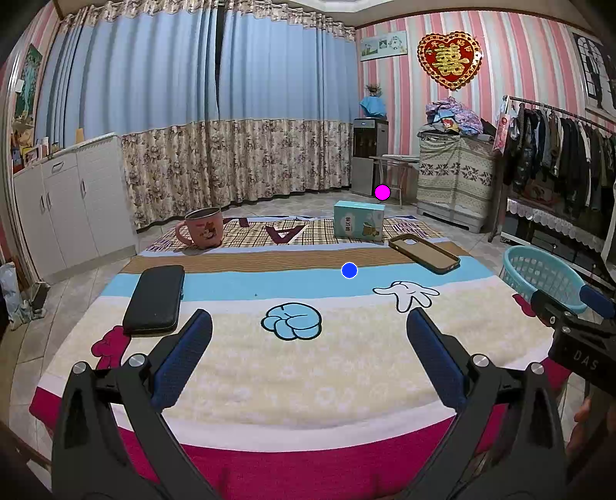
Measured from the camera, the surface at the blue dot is 38.7 cm away.
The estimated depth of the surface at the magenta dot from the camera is 289.0 cm.
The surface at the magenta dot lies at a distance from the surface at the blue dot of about 274.7 cm.
